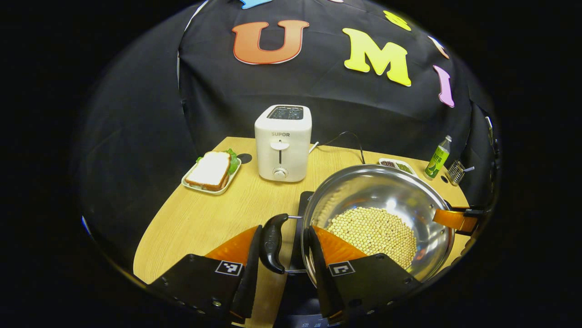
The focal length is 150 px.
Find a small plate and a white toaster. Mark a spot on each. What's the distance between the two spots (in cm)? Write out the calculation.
Small plate: at (216, 192), depth ≈ 27.9 cm
White toaster: at (283, 143), depth ≈ 27.0 cm
Gap in the image plane ≈ 18.3 cm
Depth gap = 27.9 − 27.0 = 0.9 cm
Total distance = √(gap in the image plane² + depth gap²) = √(18.3² + 0.9²) = 18.3 cm
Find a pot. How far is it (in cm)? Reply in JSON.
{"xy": [391, 191], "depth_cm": 21.8}
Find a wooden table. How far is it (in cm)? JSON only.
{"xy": [204, 218], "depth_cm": 23.1}
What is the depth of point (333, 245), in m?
0.095
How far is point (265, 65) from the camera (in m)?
0.416
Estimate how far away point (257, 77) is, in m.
0.445
